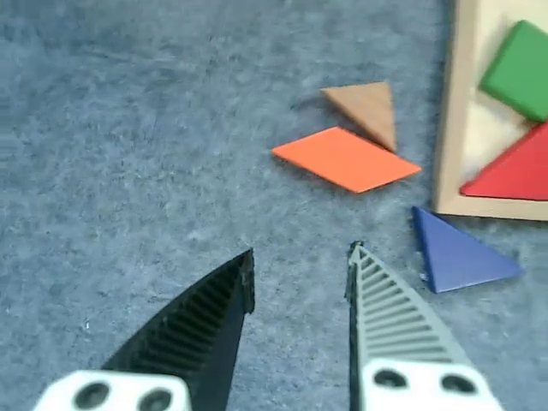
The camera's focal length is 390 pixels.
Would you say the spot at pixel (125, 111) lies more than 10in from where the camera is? no
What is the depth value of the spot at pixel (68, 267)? 8.2in
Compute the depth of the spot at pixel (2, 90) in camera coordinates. 7.9in
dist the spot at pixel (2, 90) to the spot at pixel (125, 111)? 2.6in
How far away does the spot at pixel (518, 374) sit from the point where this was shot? 8.2in
